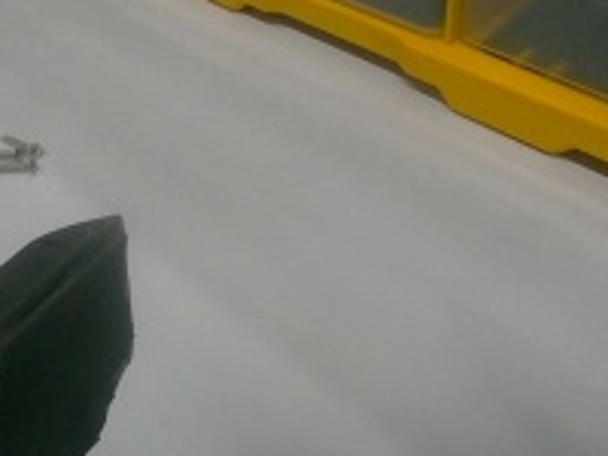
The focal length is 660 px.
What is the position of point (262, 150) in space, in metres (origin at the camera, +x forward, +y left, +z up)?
(0.279, 0.017, 0.033)

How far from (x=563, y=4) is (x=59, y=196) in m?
0.21

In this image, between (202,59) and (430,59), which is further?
(202,59)

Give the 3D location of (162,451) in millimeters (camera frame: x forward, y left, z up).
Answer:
(191, 40, -64)

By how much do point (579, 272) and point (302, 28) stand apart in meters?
0.19

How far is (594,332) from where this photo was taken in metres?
0.21

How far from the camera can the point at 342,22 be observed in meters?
0.31

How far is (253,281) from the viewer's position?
231mm

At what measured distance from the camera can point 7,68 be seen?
0.34 metres

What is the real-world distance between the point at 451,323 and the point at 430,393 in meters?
0.03

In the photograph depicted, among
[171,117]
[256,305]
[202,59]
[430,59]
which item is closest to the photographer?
[256,305]

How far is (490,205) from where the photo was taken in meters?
0.25

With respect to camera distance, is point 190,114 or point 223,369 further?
point 190,114

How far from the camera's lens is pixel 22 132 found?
29.9cm

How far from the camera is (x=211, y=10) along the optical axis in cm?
36.2

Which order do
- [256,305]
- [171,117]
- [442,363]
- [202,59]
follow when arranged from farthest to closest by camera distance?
[202,59] → [171,117] → [256,305] → [442,363]

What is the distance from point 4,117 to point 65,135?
36 millimetres

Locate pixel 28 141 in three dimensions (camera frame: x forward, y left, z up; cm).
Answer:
(29.4, 12.0, 3.8)

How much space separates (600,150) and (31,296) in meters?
0.22

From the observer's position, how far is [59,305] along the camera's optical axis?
0.07 meters

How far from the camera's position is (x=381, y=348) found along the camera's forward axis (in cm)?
20.9

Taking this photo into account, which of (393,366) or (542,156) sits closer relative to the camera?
(393,366)

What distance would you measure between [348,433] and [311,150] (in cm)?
12.6
